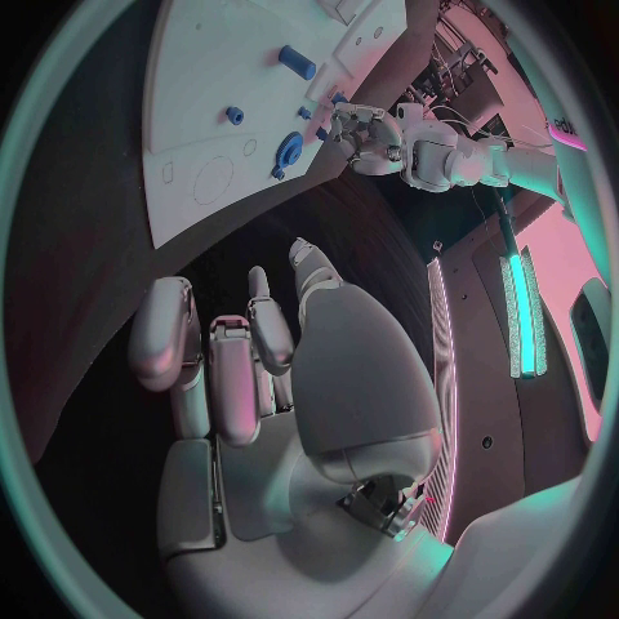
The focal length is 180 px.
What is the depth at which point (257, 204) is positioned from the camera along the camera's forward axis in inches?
13.74

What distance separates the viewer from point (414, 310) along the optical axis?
5.440ft

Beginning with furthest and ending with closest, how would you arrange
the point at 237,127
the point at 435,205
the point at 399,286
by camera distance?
the point at 435,205 → the point at 399,286 → the point at 237,127

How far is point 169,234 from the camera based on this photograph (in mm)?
177

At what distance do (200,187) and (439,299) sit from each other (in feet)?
8.69

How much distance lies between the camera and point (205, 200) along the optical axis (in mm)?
197

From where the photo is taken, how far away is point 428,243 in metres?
2.32

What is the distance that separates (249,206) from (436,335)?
2.20 m

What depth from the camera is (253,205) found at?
0.34 m

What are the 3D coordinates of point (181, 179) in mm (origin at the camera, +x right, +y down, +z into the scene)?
(-131, -110, 139)

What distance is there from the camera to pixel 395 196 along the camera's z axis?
2.20 meters

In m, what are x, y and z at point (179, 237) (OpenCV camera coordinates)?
(-0.182, -0.083, 0.210)

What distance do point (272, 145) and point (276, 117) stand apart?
0.149ft

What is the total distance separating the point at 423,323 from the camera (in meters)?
1.70

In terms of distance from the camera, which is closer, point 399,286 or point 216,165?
point 216,165

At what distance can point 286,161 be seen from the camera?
0.27 meters

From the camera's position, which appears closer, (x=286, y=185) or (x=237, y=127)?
(x=237, y=127)

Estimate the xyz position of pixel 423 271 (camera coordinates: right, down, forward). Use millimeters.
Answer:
(1811, -455, 2261)

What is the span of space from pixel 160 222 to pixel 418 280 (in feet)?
8.17

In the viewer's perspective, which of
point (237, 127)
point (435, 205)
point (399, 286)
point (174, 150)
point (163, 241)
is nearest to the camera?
point (174, 150)

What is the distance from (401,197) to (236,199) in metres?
2.74

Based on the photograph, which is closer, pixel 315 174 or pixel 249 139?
pixel 249 139

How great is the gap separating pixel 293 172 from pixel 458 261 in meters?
2.78
